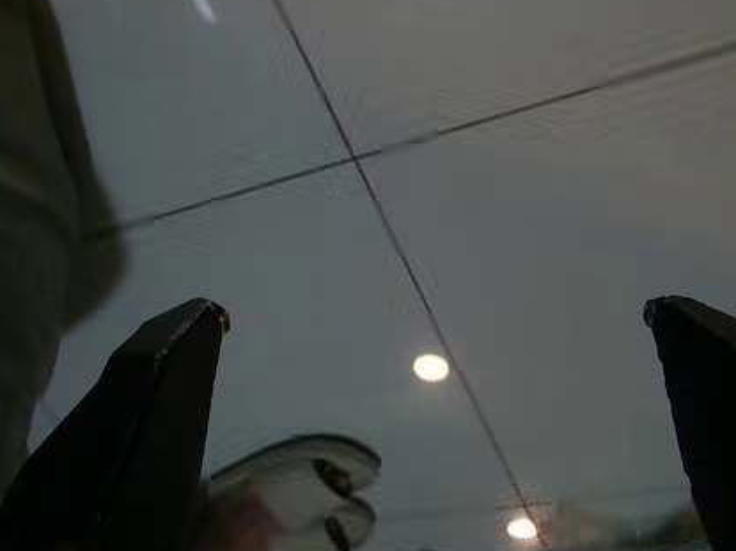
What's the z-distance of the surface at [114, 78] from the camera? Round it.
65 centimeters.
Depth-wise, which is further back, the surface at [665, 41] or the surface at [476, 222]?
The surface at [476, 222].
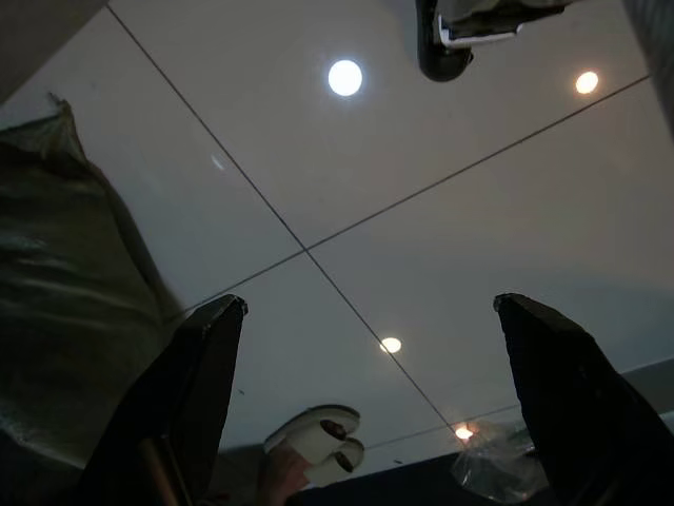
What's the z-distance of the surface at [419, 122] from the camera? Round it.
57 centimeters.
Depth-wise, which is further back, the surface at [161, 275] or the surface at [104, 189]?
The surface at [161, 275].
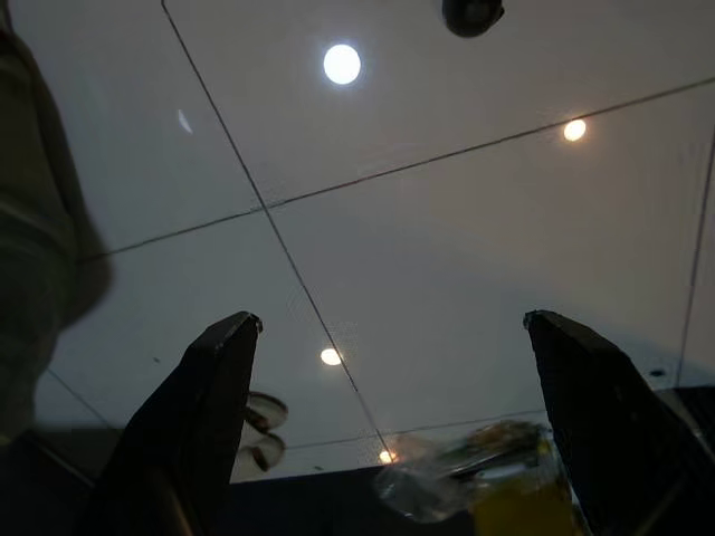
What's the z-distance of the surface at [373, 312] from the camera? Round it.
78 centimeters.
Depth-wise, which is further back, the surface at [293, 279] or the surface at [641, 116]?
The surface at [293, 279].
